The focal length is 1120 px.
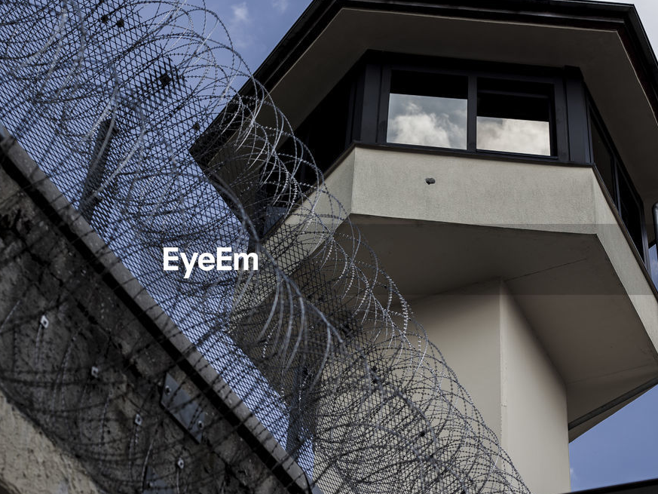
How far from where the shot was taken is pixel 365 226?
850 cm

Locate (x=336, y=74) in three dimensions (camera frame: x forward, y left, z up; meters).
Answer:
(9.79, -0.06, 1.51)

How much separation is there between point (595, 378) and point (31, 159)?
24.1ft

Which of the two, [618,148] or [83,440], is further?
[618,148]

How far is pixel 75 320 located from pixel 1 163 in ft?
1.90

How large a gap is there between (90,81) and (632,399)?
767 centimetres

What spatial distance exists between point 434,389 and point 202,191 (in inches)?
54.1

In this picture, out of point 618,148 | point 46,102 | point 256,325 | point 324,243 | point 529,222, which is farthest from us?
point 618,148

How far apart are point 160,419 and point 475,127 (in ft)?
18.5

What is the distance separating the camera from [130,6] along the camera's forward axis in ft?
13.0

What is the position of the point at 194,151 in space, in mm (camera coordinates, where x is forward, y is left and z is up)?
(4233, 511, 362)

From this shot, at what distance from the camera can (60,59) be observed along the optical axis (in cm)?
348

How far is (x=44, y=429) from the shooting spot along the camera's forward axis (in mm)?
3241

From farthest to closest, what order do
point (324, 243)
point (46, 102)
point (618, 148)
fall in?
point (618, 148), point (324, 243), point (46, 102)

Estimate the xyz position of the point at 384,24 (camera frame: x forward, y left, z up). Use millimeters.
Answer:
(9375, -465, 1859)

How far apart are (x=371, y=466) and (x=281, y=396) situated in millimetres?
583

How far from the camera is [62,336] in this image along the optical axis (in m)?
3.53

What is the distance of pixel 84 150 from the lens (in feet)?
11.7

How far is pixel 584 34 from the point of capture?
930cm

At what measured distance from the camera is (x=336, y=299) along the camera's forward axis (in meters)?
5.00

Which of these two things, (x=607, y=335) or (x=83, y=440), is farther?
(x=607, y=335)

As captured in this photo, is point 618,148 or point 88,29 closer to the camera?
point 88,29

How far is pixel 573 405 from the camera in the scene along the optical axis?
10214mm
